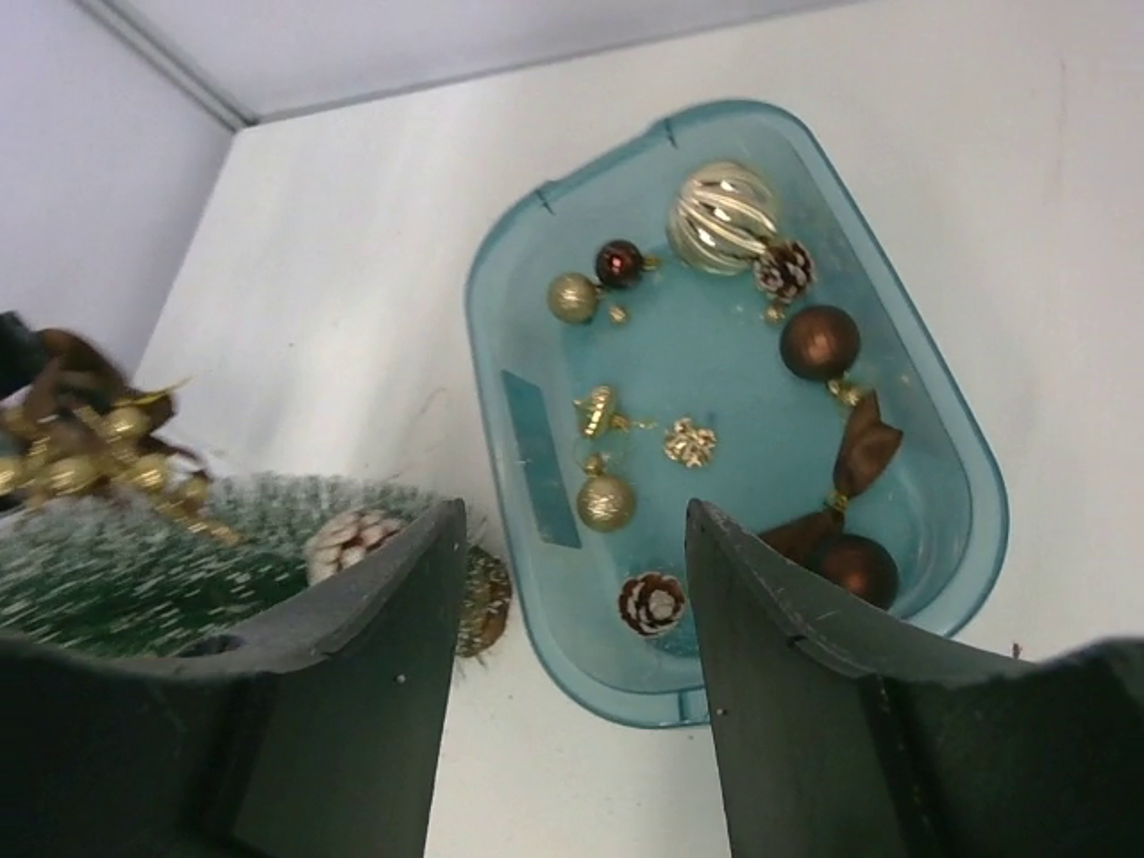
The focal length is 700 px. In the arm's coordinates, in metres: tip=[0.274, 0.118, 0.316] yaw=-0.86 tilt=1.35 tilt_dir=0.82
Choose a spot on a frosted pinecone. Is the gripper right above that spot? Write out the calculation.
Frosted pinecone: at (351, 535)
Spot straight below the gripper: (807, 664)
Error right in the picture: about -0.136 m
Error up in the picture: about 0.034 m
Picture right, in the arm's axes = (cos(yaw), sin(yaw)) = (cos(-0.86), sin(-0.86)) = (0.652, -0.758)
Picture up, in the arm's axes = (-sin(yaw), cos(yaw)) = (0.758, 0.652)
Move = error right * picture right + error up * picture up = -0.136 * (0.652, -0.758) + 0.034 * (0.758, 0.652) = (-0.063, 0.125) m
Goal = tip + move = (0.274, 0.118) + (-0.063, 0.125) = (0.211, 0.243) m
Distance to move = sqrt((-0.063)^2 + 0.125^2) = 0.140 m
Lined up (within 0.02 m)? 0.140 >= 0.02, so no
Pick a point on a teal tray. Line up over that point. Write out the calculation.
Teal tray: at (698, 349)
Spot straight below the gripper: (807, 664)
Error right in the picture: about -0.044 m
Error up in the picture: about 0.214 m
Picture right, in the arm's axes = (cos(yaw), sin(yaw)) = (cos(-0.86), sin(-0.86)) = (0.652, -0.758)
Picture up, in the arm's axes = (-sin(yaw), cos(yaw)) = (0.758, 0.652)
Move = error right * picture right + error up * picture up = -0.044 * (0.652, -0.758) + 0.214 * (0.758, 0.652) = (0.134, 0.173) m
Goal = tip + move = (0.274, 0.118) + (0.134, 0.173) = (0.408, 0.291) m
Distance to move = sqrt(0.134^2 + 0.173^2) = 0.219 m
Lined up already (within 0.02 m)? 0.219 >= 0.02, so no
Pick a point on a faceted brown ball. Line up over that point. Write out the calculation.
Faceted brown ball: at (819, 344)
Spot straight below the gripper: (807, 664)
Error right in the picture: about 0.039 m
Error up in the picture: about 0.175 m
Picture right, in the arm's axes = (cos(yaw), sin(yaw)) = (cos(-0.86), sin(-0.86)) = (0.652, -0.758)
Picture up, in the arm's axes = (-sin(yaw), cos(yaw)) = (0.758, 0.652)
Move = error right * picture right + error up * picture up = 0.039 * (0.652, -0.758) + 0.175 * (0.758, 0.652) = (0.158, 0.085) m
Goal = tip + move = (0.274, 0.118) + (0.158, 0.085) = (0.432, 0.203) m
Distance to move = sqrt(0.158^2 + 0.085^2) = 0.179 m
Lined up already (within 0.02 m)? 0.179 >= 0.02, so no
